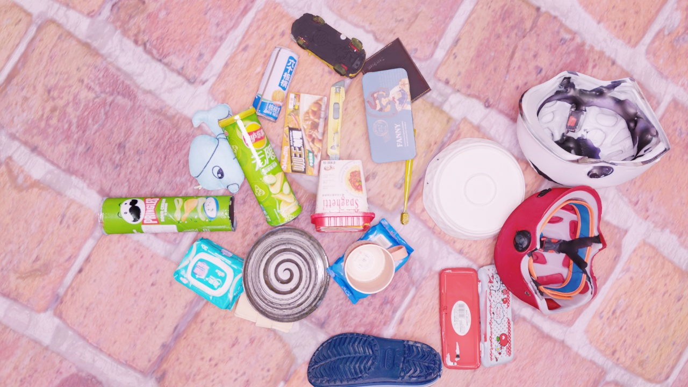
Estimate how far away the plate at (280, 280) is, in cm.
93.0
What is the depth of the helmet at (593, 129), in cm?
90.9
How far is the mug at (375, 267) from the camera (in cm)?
86.9
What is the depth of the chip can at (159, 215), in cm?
91.5
